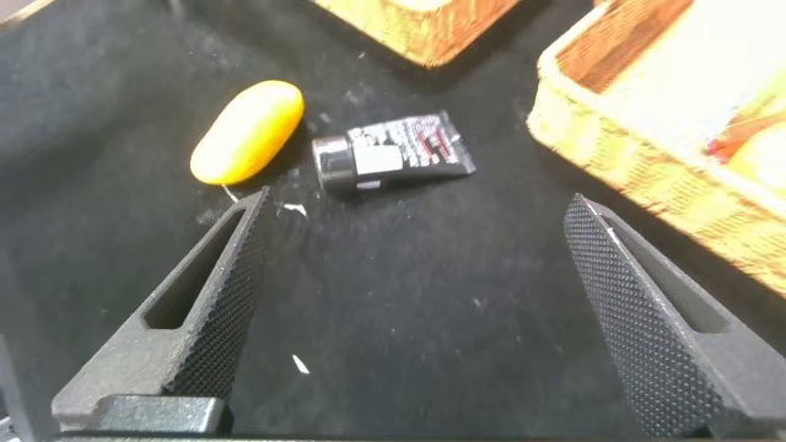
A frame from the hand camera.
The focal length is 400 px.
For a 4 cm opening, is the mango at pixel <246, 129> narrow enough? no
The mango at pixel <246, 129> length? approximately 12.0 cm
